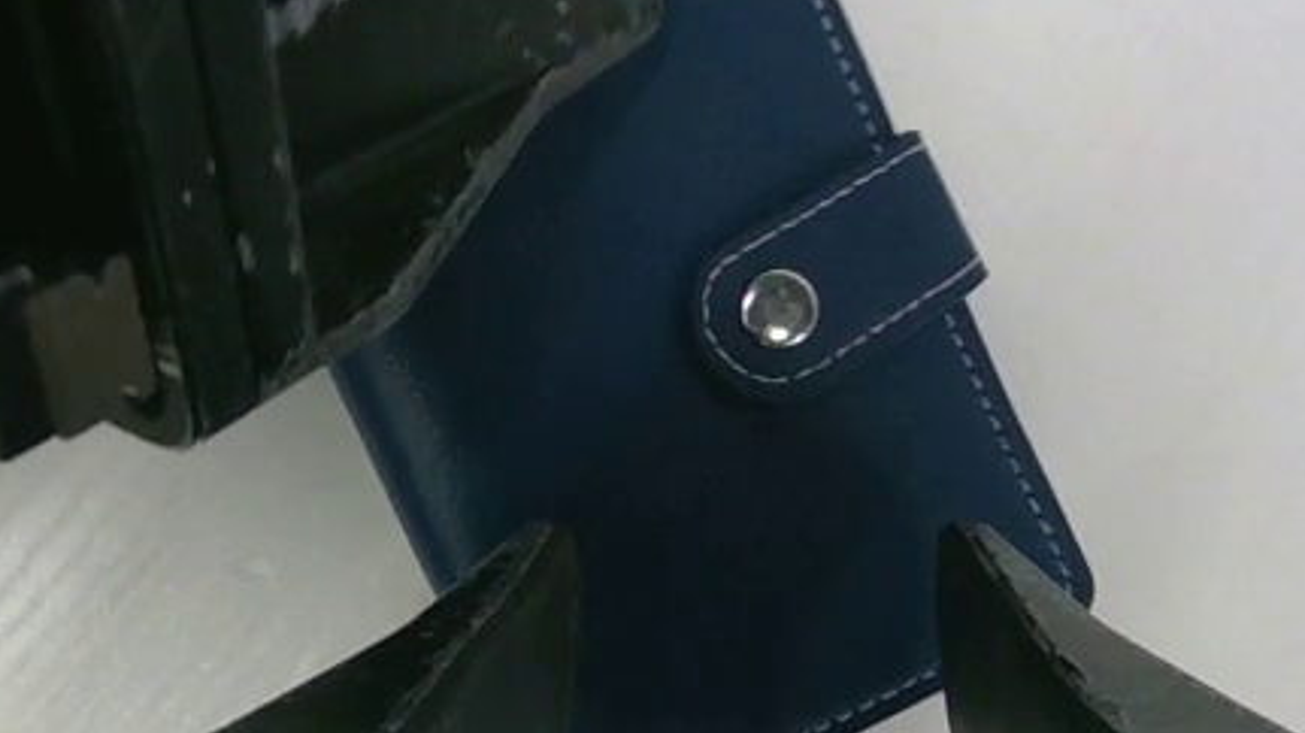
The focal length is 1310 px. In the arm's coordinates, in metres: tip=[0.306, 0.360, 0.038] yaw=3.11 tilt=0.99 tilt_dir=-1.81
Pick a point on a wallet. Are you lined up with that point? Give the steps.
Wallet: pixel (679, 374)
Where the gripper would land if lowered straight down: (734, 546)
Offset right in the image: about -0.007 m
Offset up in the image: about 0.021 m
Image right, in the arm's axes = (cos(yaw), sin(yaw)) = (cos(3.11), sin(3.11)) = (-1.000, 0.032)
Image up, in the arm's axes = (-sin(yaw), cos(yaw)) = (-0.032, -1.000)
Move = offset right * image right + offset up * image up = -0.007 * (-1.000, 0.032) + 0.021 * (-0.032, -1.000) = (0.006, -0.021) m
New position = tip + move = (0.306, 0.360) + (0.006, -0.021) = (0.312, 0.339) m
Distance to move = sqrt(0.006^2 + (-0.021)^2) = 0.022 m
Lined up (within 0.02 m)? 0.022 >= 0.02, so no
